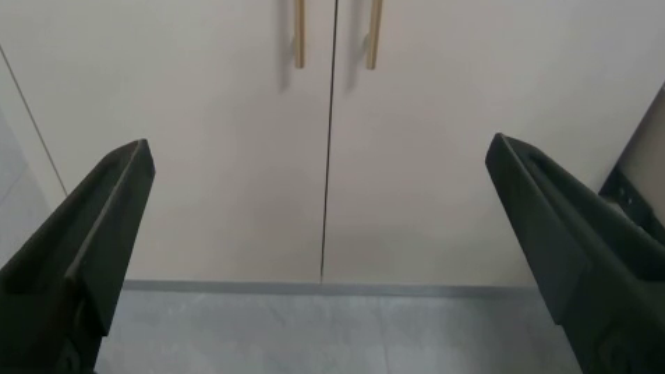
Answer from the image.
Q: Depth of the double cabinet doors at [193, 83] from the viewer?
A: about 545 mm
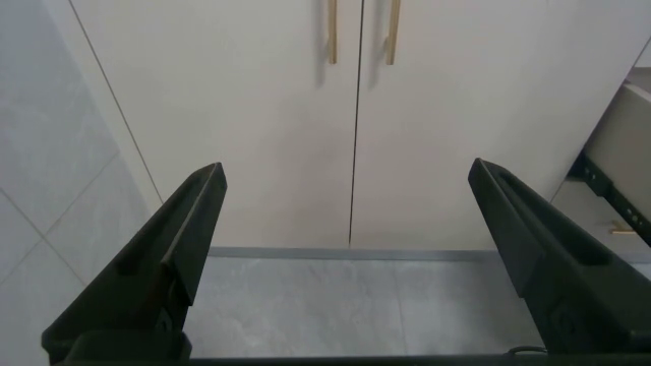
Q: Depth of the cabinet doors at [355, 112] from the viewer?
A: about 549 mm
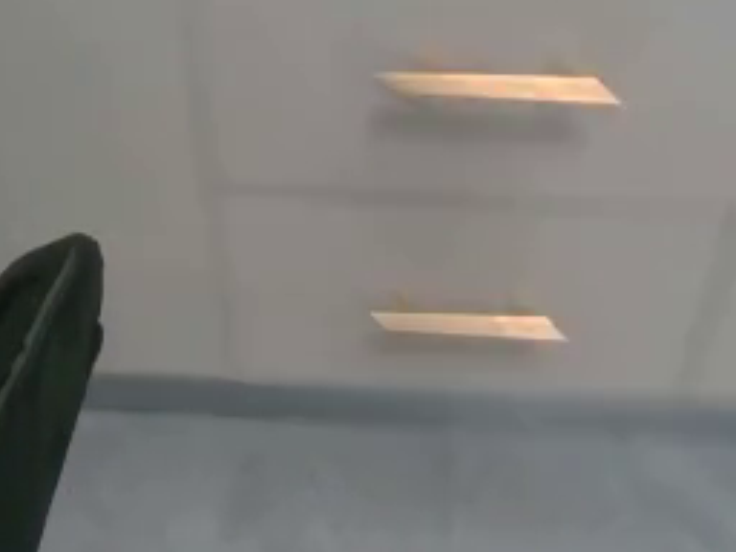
Q: Depth of the point at [501, 10] from the viewer?
A: about 624 mm
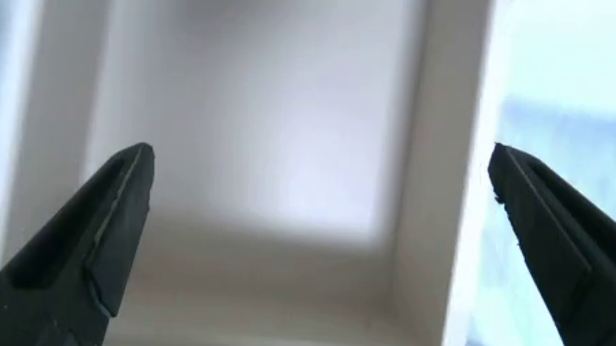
Q: Depth of the point at [492, 63] from the viewer?
A: about 333 mm
